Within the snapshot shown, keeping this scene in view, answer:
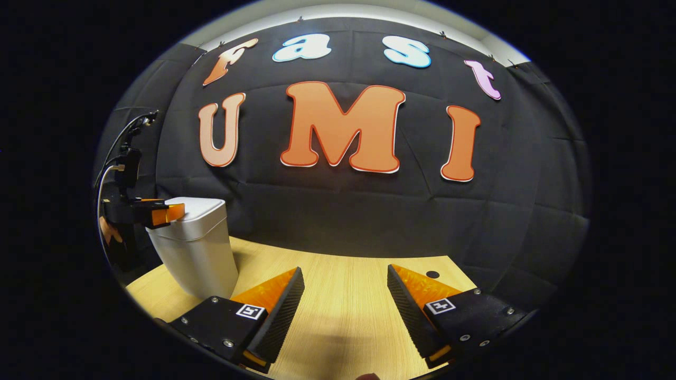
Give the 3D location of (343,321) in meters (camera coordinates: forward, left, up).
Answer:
(0.297, -0.011, -0.351)

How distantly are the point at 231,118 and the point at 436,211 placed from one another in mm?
822

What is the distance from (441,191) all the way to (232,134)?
757 millimetres

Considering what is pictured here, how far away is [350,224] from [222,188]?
0.513m

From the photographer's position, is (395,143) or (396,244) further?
(396,244)

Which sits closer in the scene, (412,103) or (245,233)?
(412,103)

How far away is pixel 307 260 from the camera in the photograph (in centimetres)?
55.7

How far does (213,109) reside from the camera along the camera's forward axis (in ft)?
1.431

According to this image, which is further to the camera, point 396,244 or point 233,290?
point 396,244

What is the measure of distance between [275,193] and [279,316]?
0.498m

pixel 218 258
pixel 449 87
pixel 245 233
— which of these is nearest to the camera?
pixel 218 258

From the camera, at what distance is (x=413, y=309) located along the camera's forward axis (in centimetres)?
7.1

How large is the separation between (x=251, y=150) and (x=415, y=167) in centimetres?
53.2

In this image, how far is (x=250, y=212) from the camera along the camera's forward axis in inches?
22.27

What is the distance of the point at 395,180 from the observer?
19.25 inches

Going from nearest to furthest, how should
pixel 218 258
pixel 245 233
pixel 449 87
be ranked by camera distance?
pixel 218 258
pixel 449 87
pixel 245 233

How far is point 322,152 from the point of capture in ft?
1.570

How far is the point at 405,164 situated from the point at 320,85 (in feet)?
1.278

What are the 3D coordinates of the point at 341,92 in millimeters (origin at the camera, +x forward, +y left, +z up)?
(431, -9, 357)

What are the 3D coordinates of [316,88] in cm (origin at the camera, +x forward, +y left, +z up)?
(42.8, 7.2, 37.7)

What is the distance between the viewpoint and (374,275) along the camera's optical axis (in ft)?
1.629

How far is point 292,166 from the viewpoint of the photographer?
498 mm

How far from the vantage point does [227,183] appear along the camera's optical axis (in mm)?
534
